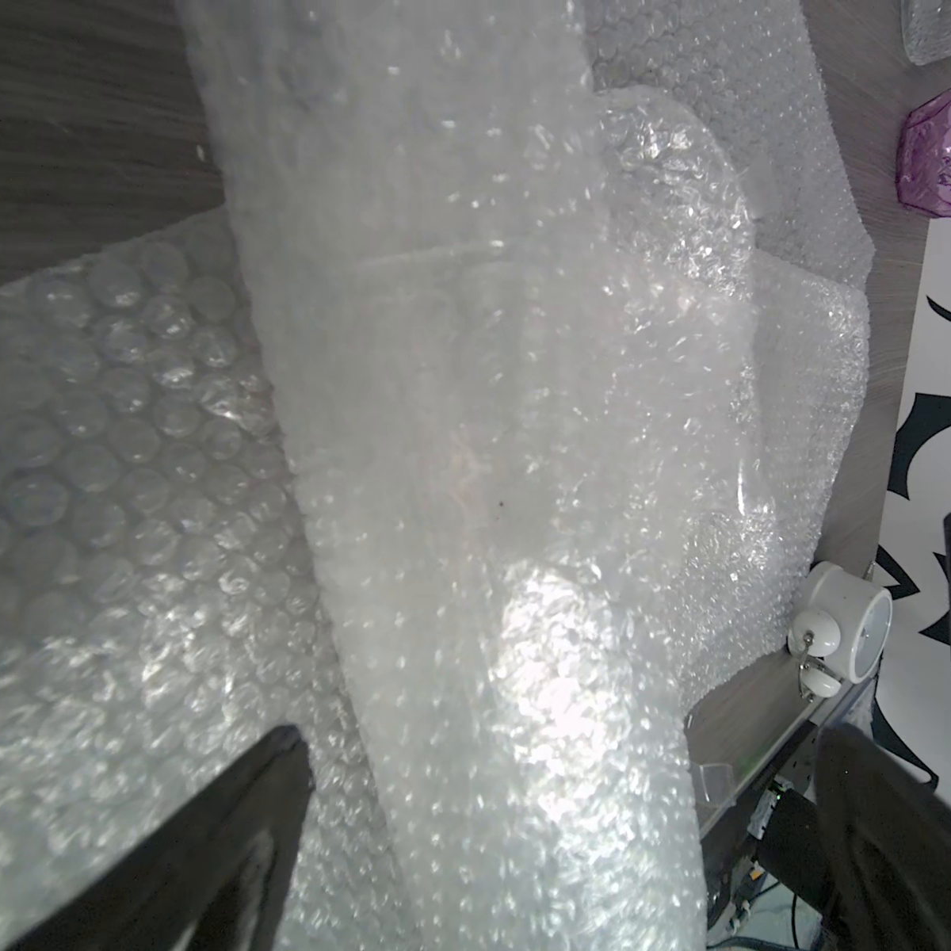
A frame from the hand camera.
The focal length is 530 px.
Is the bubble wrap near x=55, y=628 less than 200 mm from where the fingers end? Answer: Yes
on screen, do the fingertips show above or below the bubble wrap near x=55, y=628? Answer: Below
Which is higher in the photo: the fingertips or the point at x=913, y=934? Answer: The fingertips
